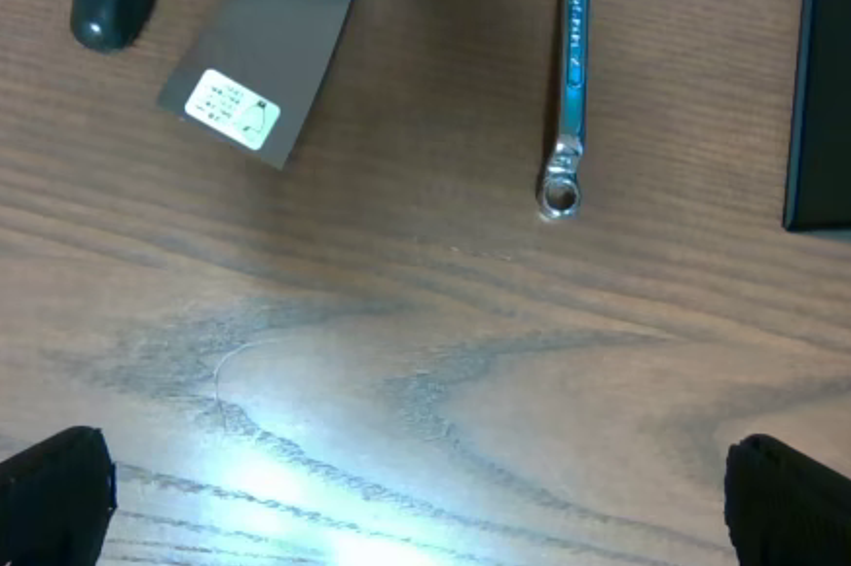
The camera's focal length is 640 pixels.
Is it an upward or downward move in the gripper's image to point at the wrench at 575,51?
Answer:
It's up.
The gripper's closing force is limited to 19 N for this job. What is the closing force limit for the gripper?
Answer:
The closing force limit is 19 N.
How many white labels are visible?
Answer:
There is one white label.
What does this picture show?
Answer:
A wooden surface seen from above with a few items along its top edge, including a metal tool with a ring-shaped end, and two black gripper fingers at the bottom corners.
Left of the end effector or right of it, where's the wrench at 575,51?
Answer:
right
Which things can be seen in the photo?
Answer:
Wrench, grey flat piece with a label, dark rounded object, black flat object, gripper fingers, wooden surface
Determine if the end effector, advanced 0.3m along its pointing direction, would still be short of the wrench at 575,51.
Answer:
no
